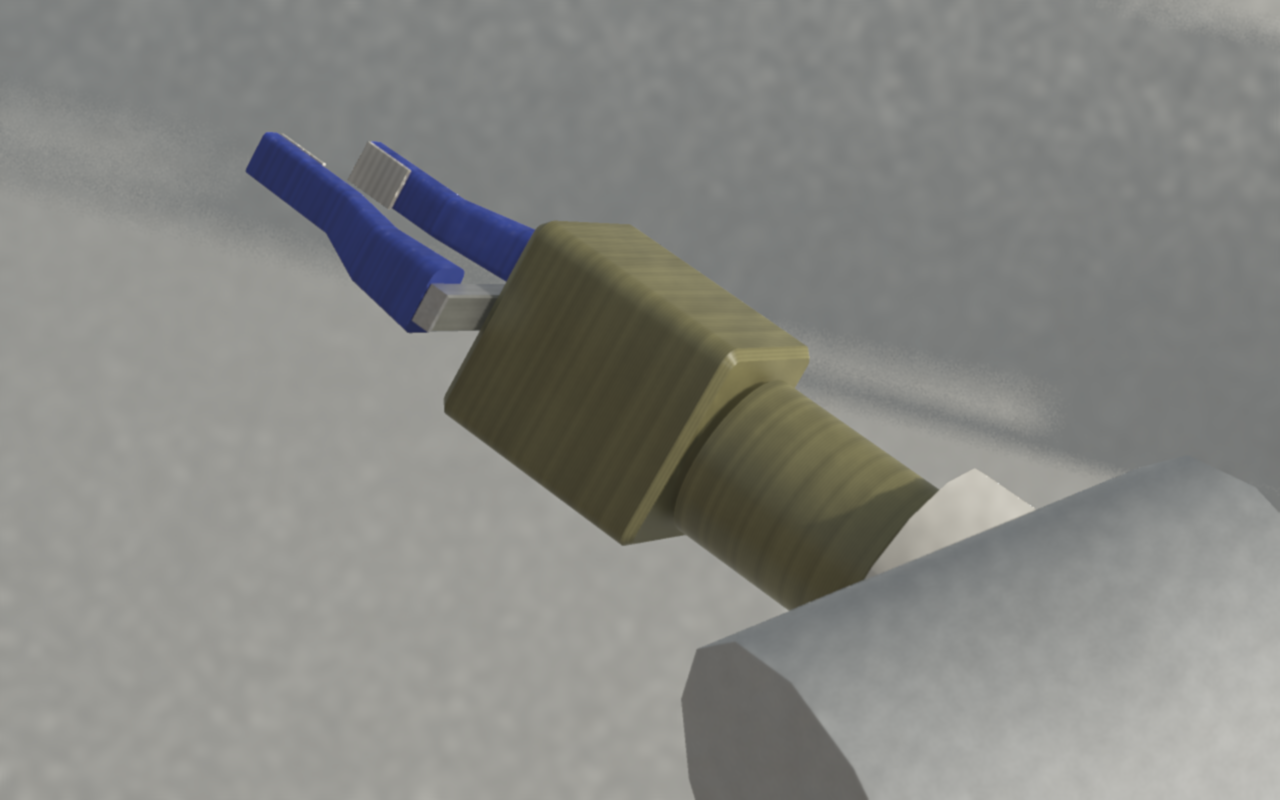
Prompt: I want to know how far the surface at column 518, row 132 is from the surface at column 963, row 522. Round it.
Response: About 63 cm.

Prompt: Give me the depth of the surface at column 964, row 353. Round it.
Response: 113 cm.

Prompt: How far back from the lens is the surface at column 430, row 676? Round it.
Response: It's roughly 101 cm from the lens.

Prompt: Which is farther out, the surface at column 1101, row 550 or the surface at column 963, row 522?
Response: the surface at column 963, row 522

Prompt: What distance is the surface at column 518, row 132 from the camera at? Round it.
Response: Estimated at 123 cm.

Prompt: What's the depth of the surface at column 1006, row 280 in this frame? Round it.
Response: The surface at column 1006, row 280 sits about 116 cm away.

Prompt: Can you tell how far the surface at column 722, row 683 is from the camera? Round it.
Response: About 45 cm.

